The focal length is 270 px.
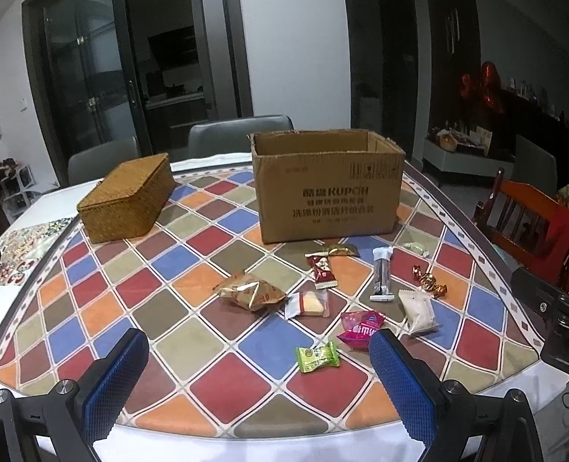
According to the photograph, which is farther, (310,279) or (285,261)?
(285,261)

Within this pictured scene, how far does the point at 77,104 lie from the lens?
132.3cm

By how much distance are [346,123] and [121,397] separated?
1.712 metres

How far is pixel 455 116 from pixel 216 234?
2.807 m

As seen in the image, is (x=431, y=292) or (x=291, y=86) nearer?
(x=431, y=292)

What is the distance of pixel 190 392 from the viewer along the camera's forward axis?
0.764ft

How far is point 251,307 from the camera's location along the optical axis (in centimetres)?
29.8

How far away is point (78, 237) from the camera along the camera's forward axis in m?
0.502

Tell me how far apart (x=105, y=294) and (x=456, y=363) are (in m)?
0.511

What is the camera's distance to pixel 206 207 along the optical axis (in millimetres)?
557

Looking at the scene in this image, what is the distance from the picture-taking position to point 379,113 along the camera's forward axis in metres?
3.325

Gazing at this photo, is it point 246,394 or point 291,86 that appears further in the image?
point 291,86

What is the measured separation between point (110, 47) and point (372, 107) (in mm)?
3177

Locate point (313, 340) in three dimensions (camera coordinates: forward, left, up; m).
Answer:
(0.290, -0.035, -0.125)

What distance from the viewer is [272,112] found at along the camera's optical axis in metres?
1.477

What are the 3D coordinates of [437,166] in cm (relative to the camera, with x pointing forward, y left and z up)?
(219.4, -145.3, 63.0)

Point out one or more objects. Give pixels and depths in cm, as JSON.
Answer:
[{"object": "open cardboard box", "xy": [327, 190], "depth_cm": 39.0}, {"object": "gold bag", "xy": [251, 292], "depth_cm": 31.1}, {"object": "closed wicker box", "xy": [127, 198], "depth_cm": 43.4}, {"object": "green candy", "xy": [317, 355], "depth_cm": 26.0}, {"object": "long grey bar", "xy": [383, 272], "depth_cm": 35.1}, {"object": "white packet", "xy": [417, 311], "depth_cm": 28.2}]

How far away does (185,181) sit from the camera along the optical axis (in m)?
0.696
